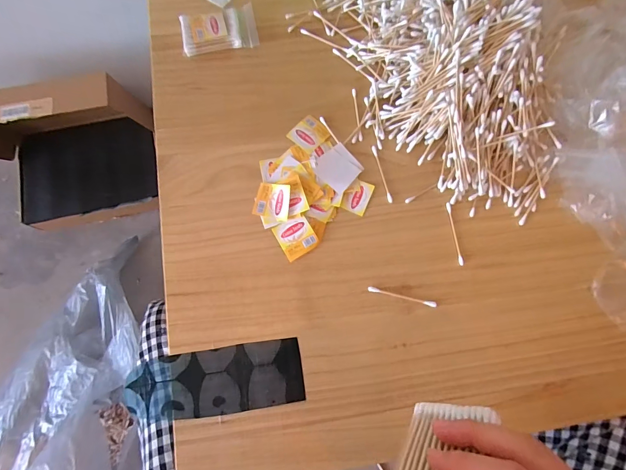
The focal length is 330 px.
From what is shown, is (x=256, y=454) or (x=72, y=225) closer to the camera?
(x=256, y=454)

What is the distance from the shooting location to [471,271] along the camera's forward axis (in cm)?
36.7

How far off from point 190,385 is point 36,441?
580 mm

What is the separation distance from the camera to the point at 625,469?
330mm

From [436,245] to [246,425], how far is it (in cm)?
26.9

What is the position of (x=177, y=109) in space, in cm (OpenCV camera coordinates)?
(-16.6, -15.3, 39.7)

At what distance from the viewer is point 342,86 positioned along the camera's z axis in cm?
41.9

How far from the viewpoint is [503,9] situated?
0.363 metres

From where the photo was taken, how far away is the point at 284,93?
41.5cm

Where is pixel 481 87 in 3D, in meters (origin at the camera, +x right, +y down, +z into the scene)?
(0.181, -0.159, 0.368)

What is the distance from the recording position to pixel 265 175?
0.380 m

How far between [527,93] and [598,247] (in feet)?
0.619

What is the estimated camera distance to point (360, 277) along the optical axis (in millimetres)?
356

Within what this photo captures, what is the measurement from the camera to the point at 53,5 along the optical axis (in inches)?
47.98

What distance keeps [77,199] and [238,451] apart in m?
0.791

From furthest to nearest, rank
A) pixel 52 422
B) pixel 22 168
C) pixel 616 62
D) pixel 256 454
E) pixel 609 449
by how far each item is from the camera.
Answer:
pixel 22 168 > pixel 52 422 > pixel 616 62 > pixel 609 449 > pixel 256 454

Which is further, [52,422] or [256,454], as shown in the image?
[52,422]

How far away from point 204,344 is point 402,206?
0.259 m

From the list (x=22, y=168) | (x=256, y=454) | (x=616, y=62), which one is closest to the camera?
(x=256, y=454)

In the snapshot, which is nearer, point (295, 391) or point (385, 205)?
point (295, 391)

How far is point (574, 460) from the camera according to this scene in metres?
0.352

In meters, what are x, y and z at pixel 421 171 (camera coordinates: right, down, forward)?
(0.126, -0.074, 0.393)

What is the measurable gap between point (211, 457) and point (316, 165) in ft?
1.028
